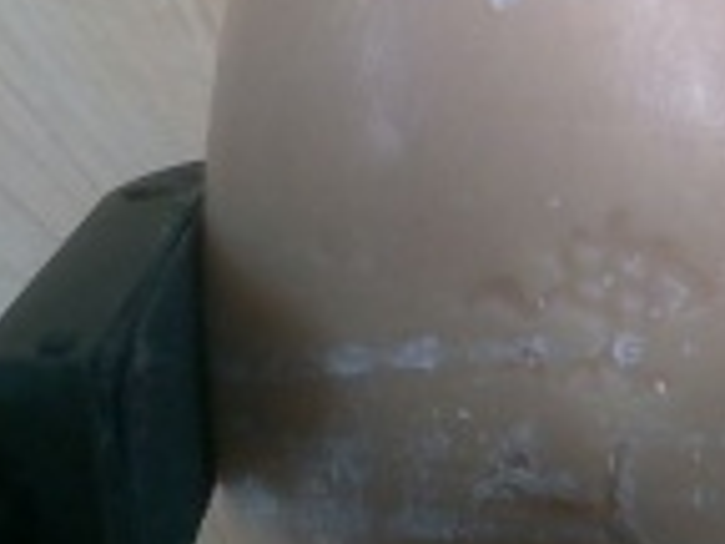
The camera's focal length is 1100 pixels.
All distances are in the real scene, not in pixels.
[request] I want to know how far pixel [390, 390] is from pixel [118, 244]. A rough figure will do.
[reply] Looks like 1 in.
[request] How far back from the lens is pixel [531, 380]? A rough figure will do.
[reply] 3 in, roughly.
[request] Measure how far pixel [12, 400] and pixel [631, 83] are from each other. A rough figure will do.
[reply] approx 2 in
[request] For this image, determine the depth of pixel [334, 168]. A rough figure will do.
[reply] It's about 3 in away.
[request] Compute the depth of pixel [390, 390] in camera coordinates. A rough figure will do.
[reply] Its depth is about 3 in.
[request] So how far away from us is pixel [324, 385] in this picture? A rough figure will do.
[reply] The camera is 3 in from pixel [324, 385].
